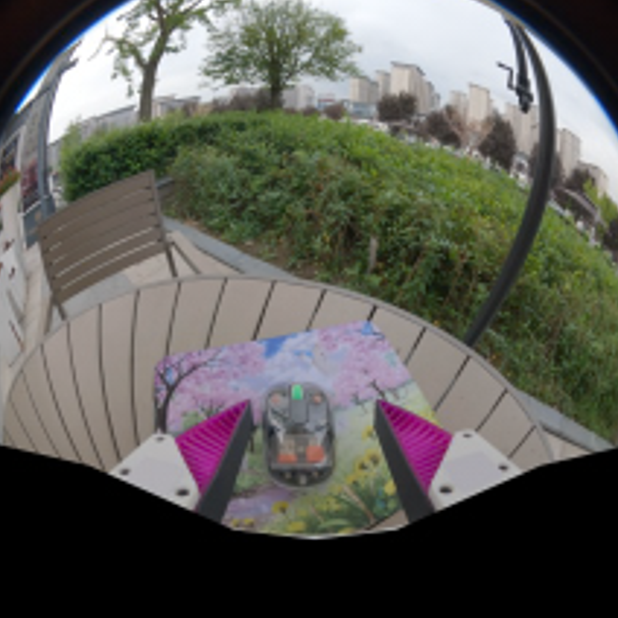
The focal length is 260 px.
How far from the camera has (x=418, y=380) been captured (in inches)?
10.24

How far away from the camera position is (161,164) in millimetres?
2427

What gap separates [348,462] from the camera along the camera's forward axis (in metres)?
0.190

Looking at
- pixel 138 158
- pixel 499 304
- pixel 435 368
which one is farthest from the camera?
pixel 138 158

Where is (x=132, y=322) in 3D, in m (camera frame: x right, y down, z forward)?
(-0.244, 0.018, 0.290)

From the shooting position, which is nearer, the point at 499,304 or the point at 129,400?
the point at 129,400

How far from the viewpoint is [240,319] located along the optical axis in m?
0.312

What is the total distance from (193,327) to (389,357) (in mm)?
238

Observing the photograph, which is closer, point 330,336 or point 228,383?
point 228,383

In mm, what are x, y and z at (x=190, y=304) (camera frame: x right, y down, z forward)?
(-162, -6, 325)

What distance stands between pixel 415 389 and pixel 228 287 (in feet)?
0.922

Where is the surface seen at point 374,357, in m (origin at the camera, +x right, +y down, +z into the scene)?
(0.074, 0.054, 0.279)

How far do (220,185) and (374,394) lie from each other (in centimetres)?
218.8

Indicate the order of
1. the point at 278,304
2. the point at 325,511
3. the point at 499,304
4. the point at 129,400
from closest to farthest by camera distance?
1. the point at 325,511
2. the point at 129,400
3. the point at 278,304
4. the point at 499,304

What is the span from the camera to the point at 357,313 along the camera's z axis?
33.4 cm

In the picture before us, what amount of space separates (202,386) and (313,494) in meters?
0.148

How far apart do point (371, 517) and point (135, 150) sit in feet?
11.530

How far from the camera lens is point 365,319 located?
326 mm

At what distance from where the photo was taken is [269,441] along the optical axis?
0.194m

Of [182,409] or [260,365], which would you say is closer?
[182,409]

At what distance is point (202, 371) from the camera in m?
0.246

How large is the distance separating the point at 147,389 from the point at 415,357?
309mm

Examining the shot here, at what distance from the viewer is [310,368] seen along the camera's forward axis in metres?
0.263
